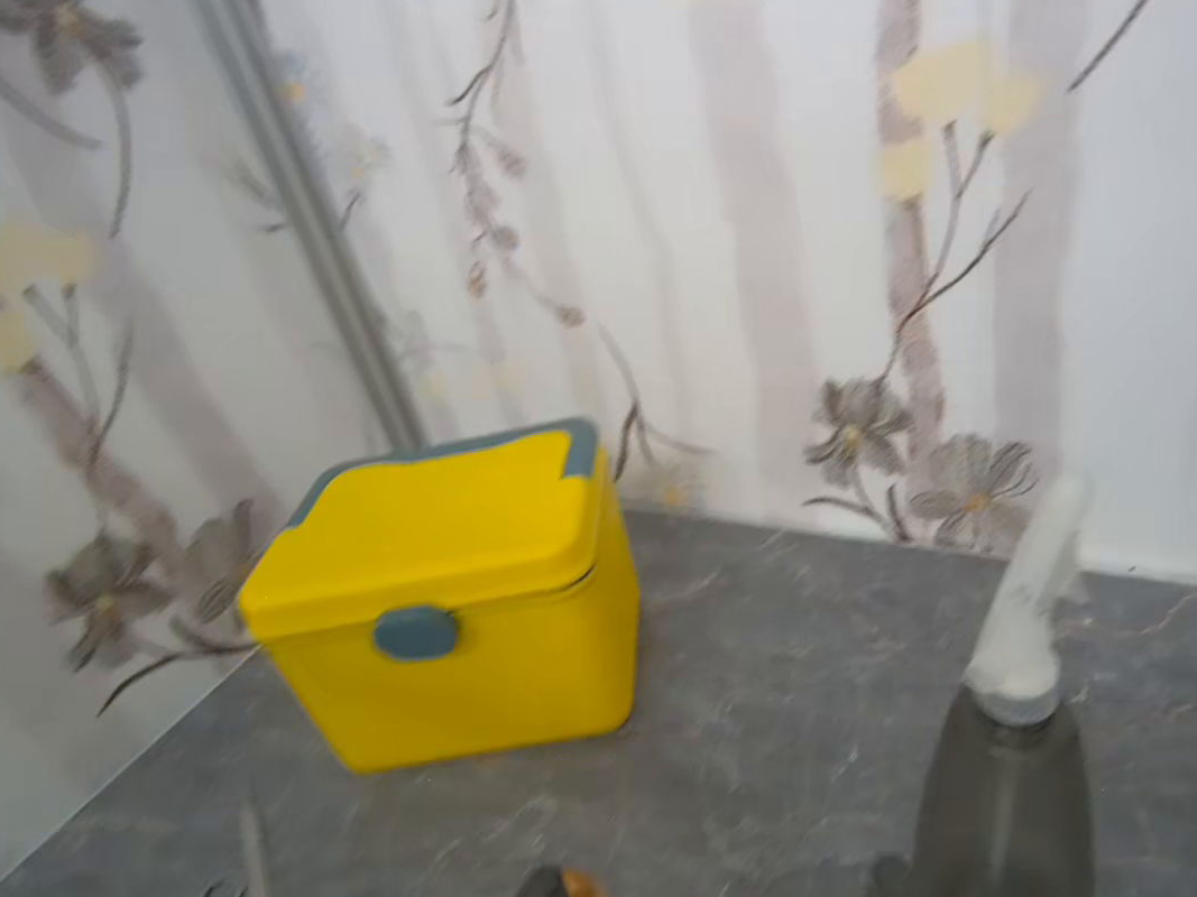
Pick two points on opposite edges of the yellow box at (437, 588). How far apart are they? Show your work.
Physical size ~ 19.8 cm
Edge pixels: (410, 454), (470, 752)
Size in pixels = sqrt((470 - 410)**2 + (752 - 454)**2) = 304 px
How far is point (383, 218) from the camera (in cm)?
69.9
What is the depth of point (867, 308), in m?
0.557
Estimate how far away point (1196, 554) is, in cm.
53.7
